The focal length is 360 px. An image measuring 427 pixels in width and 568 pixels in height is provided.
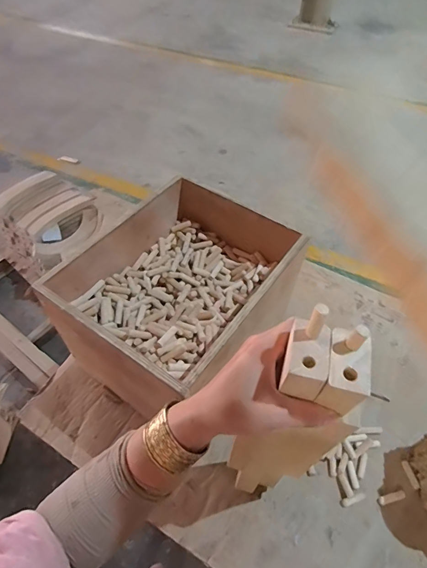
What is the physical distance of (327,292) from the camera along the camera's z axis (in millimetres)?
799

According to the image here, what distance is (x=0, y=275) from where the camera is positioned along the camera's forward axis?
6.255 feet

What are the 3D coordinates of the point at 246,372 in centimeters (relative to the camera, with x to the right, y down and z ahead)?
(2.6, 7.0, 28.9)

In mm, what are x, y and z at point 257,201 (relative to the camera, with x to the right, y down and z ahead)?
(349, -652, 2885)

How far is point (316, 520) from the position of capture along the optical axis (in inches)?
21.18

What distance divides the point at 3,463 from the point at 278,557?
3.898 ft

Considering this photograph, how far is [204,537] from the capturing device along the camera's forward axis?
521 millimetres

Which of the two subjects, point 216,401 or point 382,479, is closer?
point 216,401

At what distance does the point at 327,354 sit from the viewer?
0.861 ft

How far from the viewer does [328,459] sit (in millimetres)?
583

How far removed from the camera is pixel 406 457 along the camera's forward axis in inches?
23.03

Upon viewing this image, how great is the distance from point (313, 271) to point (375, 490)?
1.427 feet

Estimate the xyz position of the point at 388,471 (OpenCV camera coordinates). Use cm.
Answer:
(28.0, 29.9, 57.6)

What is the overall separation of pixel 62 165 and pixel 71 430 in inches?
93.37

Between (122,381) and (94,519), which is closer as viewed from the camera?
(94,519)

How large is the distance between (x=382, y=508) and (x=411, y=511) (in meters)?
0.042

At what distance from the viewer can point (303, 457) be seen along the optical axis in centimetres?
40.9

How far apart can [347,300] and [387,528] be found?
0.407m

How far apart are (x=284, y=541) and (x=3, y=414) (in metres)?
1.240

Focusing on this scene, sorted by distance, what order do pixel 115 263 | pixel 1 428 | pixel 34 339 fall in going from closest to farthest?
pixel 115 263, pixel 1 428, pixel 34 339

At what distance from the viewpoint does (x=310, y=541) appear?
51.9cm

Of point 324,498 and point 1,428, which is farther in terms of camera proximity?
point 1,428

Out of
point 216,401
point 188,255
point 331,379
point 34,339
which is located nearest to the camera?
point 331,379
